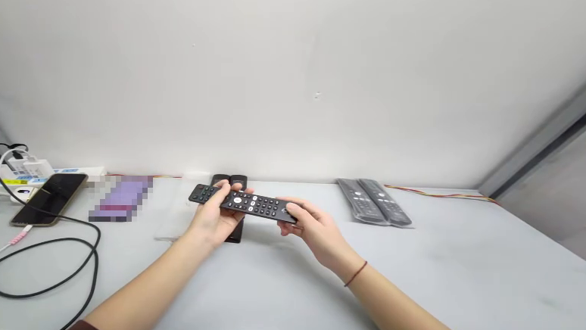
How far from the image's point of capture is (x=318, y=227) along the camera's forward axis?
0.346 meters

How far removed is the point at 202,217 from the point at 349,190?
0.358 meters

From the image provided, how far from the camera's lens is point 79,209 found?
1.239 feet

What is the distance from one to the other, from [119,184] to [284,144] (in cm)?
40.6

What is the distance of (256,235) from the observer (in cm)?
42.7

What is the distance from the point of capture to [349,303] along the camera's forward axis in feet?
1.127

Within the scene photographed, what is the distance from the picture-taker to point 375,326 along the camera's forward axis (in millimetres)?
323

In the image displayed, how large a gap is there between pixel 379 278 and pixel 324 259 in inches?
2.47

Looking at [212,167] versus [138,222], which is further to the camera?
[212,167]

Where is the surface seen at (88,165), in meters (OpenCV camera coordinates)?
(-0.493, 0.006, 0.476)

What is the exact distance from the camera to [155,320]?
24.6 centimetres

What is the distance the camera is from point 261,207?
358 mm

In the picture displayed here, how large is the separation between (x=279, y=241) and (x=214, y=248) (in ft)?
0.469

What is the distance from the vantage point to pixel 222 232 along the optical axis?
33.5cm

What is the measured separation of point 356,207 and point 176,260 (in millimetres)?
362

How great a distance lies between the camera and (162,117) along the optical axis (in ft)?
1.602

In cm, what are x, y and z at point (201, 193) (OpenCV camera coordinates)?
(-14.5, 6.2, 35.8)

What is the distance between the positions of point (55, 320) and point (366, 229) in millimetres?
497

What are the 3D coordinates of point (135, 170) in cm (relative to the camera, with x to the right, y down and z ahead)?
(-39.2, 2.2, 52.1)
